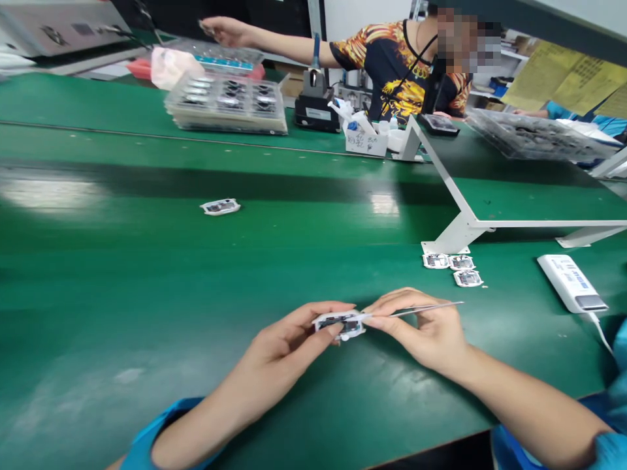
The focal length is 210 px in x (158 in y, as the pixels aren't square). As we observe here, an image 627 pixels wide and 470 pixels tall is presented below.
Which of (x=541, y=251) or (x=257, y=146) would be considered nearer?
(x=541, y=251)

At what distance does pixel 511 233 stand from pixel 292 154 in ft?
2.008

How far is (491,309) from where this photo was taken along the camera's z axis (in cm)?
26.1

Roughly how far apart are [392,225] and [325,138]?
447mm

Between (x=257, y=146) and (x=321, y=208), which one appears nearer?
(x=321, y=208)

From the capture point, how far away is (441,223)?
373 millimetres

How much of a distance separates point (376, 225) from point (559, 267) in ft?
1.264

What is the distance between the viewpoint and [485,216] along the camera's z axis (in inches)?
8.73

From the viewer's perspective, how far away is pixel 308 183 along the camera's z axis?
1.704 feet

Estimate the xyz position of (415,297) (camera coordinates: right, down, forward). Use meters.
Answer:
(0.091, 0.081, 0.180)

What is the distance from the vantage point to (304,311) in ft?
0.750

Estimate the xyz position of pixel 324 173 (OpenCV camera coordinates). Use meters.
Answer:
(0.026, -0.202, 0.547)

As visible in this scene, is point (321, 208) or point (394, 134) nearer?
point (321, 208)

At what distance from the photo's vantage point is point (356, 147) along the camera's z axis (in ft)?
1.905

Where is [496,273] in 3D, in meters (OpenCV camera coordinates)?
(0.320, 0.099, 0.291)

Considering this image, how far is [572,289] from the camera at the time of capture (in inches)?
8.68

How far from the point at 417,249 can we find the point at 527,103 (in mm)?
552

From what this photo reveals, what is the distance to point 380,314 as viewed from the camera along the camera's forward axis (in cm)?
19.0

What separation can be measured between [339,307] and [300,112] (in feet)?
2.347

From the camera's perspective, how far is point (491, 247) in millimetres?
334

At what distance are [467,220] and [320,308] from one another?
0.236 m
